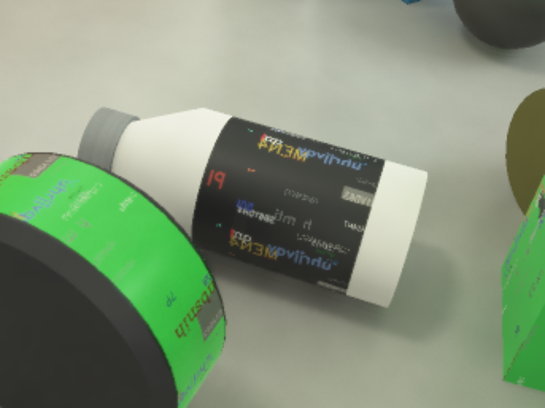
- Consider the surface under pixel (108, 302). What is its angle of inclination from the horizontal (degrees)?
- 55°
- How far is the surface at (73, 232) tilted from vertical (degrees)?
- 76°
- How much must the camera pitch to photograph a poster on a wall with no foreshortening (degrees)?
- 42°
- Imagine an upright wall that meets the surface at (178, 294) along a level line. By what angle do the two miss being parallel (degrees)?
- 37°
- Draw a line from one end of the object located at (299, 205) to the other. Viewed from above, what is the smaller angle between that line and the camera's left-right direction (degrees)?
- 16°
